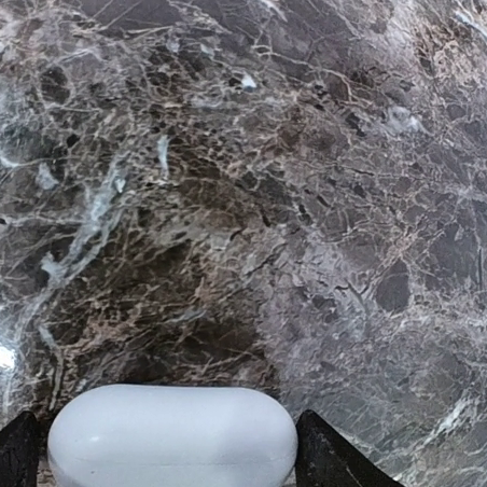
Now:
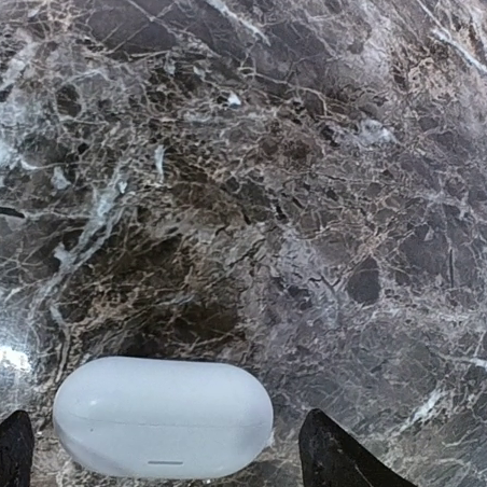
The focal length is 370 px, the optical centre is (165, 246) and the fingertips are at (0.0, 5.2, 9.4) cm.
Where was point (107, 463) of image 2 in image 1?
out of view
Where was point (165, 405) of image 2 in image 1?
[178, 441]
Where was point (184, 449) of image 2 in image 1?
out of view
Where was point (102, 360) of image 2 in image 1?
[102, 389]
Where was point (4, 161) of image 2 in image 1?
out of view
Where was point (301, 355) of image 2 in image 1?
[325, 371]
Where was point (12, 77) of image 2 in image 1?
out of view
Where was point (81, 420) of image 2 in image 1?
[79, 461]
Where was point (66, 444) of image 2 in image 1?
[63, 483]
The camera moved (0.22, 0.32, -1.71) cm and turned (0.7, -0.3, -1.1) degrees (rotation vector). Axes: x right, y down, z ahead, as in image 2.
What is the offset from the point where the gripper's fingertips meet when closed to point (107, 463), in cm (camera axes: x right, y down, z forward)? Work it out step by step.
Same point in image 1: out of view, so can't triangulate
Depth by eye ≈ 9.3 cm
Right of the camera ≈ -1.7 cm
Down from the camera ≈ 6.3 cm
From the fingertips = (right, down, depth) - fingertips = (-1.7, 6.3, 9.3) - (0.0, 5.2, 9.4) = (-1.7, 1.1, -0.1) cm
If I closed now, would that point be between the fingertips? yes
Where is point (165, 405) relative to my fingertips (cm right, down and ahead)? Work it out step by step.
Same point in image 1: (178, 441)
Lens distortion: too large to triangulate
Depth by eye ≈ 9.5 cm
Right of the camera ≈ 0.0 cm
Down from the camera ≈ 4.3 cm
From the fingertips = (right, down, depth) - fingertips = (0.0, 4.3, 9.5) - (0.0, 5.2, 9.4) = (0.0, -0.9, 0.1) cm
If I closed now, would that point be between the fingertips? maybe
